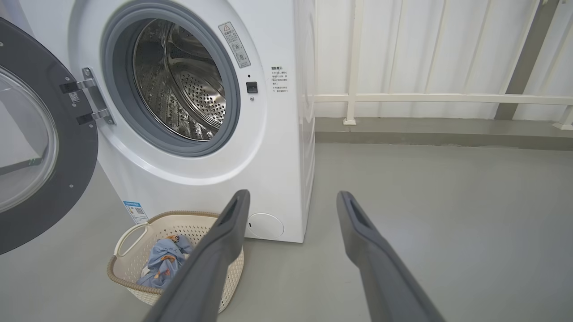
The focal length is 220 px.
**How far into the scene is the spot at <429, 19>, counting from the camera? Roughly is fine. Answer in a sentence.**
The camera is separated from the spot at <429, 19> by 40 inches.

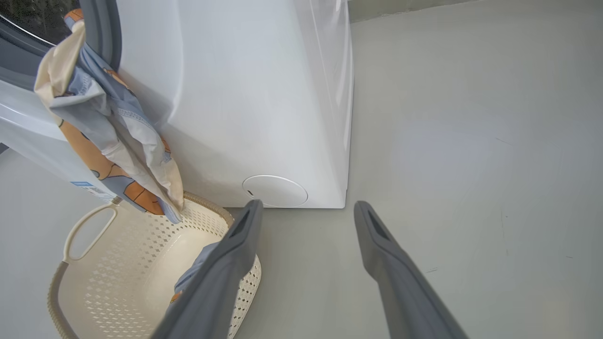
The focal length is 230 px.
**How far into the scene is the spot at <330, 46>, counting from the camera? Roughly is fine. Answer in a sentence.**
The camera is separated from the spot at <330, 46> by 10 inches.

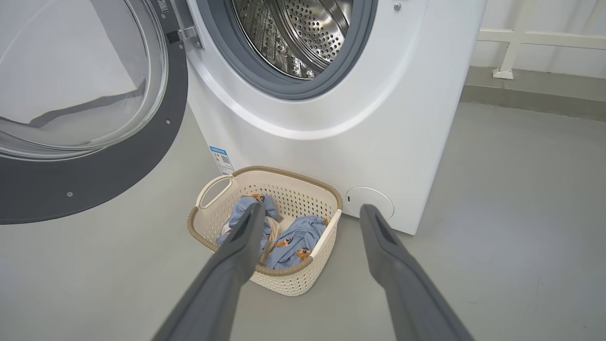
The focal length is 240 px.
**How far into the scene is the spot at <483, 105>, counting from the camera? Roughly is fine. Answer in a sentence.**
The camera is separated from the spot at <483, 105> by 37 inches.

